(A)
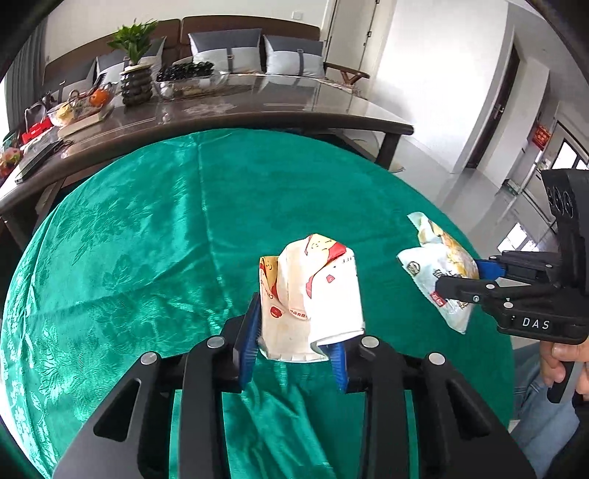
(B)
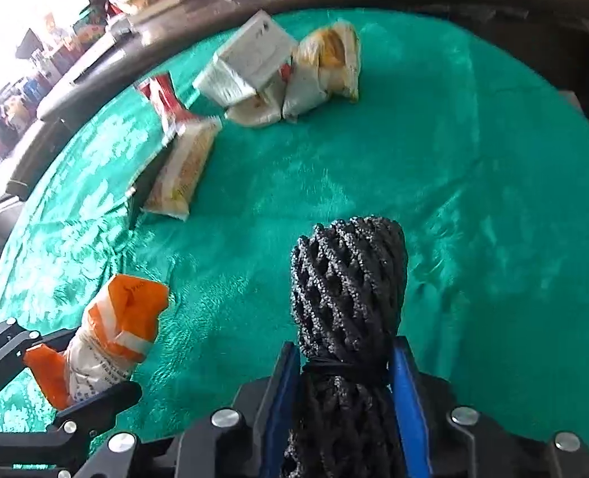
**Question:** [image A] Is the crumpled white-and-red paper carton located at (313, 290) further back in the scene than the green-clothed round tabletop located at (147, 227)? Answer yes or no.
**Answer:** no

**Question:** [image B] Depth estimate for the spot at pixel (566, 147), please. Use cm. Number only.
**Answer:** 17.5

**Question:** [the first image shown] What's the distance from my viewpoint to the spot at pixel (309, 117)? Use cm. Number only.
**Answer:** 45.8

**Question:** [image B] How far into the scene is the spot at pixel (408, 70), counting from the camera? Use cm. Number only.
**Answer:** 25.9

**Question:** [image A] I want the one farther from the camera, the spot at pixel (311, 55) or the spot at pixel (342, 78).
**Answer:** spot at pixel (342, 78)

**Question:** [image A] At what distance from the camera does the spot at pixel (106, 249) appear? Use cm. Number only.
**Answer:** 17.4

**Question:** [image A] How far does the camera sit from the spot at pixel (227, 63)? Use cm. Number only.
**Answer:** 124.1

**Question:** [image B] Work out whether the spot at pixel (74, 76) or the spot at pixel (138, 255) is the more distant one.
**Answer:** spot at pixel (74, 76)

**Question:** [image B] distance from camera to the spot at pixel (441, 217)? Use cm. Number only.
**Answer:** 17.9

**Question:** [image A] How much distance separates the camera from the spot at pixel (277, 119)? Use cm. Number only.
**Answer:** 42.7

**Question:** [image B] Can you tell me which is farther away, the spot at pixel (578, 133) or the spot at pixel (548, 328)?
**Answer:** spot at pixel (578, 133)

